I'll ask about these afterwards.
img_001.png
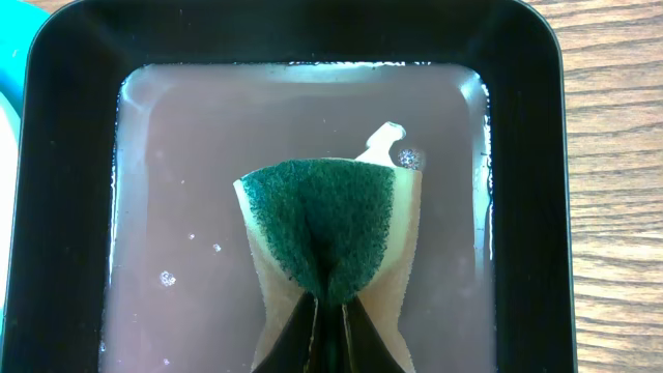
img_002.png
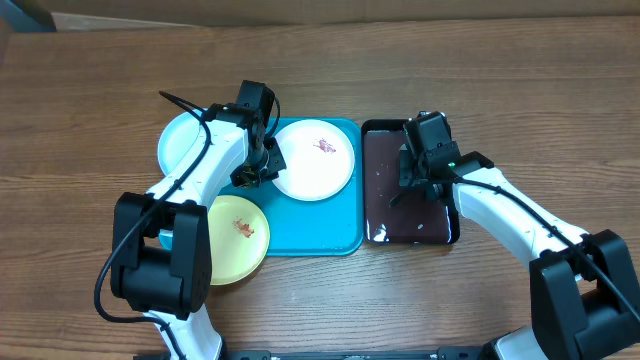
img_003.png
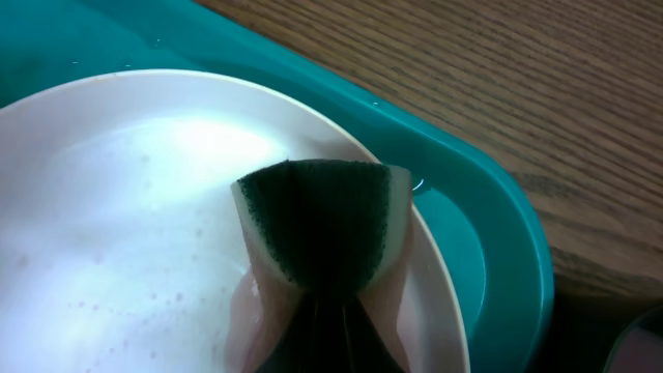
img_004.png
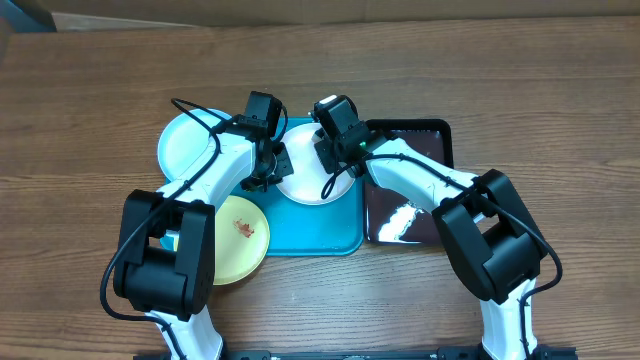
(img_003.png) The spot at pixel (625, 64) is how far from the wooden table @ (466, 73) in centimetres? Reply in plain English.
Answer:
That's roughly 6.6 cm.
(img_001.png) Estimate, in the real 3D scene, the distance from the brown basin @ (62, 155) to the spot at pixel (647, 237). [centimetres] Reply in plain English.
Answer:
My estimate is 24.8 cm.
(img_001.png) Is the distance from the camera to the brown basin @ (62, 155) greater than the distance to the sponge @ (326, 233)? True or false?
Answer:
true
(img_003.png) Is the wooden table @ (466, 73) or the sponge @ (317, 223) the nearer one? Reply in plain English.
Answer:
The sponge, by the look of it.
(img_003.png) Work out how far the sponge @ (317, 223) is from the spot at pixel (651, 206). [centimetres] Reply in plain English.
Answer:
Roughly 13.1 cm in a straight line.
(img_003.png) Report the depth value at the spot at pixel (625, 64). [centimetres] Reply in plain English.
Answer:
Around 13.7 cm.
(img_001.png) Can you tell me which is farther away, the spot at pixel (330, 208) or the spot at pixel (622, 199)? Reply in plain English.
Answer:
It's the spot at pixel (622, 199).
